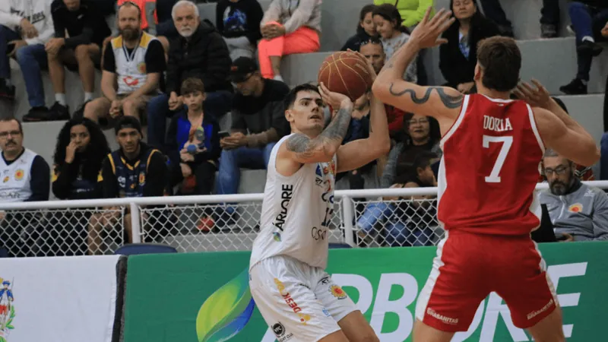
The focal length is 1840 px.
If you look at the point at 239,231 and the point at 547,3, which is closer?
the point at 239,231

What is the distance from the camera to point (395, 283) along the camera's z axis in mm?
14352

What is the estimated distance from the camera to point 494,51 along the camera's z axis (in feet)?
33.3

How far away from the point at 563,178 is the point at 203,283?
310cm

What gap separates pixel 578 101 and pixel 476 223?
31.1 ft

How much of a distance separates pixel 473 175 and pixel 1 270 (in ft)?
20.8

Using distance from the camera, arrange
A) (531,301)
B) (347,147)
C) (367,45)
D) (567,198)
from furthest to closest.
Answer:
(367,45) → (567,198) → (347,147) → (531,301)

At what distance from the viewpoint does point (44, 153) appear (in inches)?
871

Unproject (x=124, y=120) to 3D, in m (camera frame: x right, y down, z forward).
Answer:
(-1.81, -0.51, 18.53)

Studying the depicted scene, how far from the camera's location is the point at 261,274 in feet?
36.4

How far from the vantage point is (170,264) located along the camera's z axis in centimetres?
1479

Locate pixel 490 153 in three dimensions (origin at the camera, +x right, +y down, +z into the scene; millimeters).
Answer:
(1028, -94, 10141)

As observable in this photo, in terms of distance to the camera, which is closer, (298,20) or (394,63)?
(394,63)

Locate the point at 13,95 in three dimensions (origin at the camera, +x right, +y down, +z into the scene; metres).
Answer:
(-3.78, -0.98, 23.94)

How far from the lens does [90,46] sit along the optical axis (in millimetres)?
22984

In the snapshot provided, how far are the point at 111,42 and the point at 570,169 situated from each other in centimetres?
835

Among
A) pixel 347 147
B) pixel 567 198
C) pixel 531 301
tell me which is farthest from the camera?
pixel 567 198

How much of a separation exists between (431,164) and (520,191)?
254 inches

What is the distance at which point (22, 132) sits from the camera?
19.5m

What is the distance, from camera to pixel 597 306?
46.0 feet

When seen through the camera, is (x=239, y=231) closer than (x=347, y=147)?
No

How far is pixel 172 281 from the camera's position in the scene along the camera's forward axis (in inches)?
580

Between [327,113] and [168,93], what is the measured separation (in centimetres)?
399
